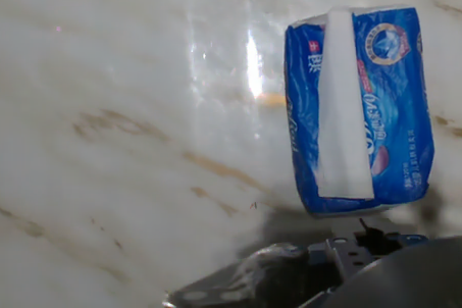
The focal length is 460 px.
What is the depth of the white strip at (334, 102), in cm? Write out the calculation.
Actual size ≈ 12.5 cm
Edges: (325, 26), (346, 197)
Size in pixels = √((346 − 325)² + (197 − 26)²) = 172 px
Depth = focal length × actual size / size in pixels = 460 × 12.5 / 172 = 33.4 cm
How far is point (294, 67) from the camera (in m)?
0.345
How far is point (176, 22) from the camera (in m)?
0.373
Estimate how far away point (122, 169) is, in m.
0.371
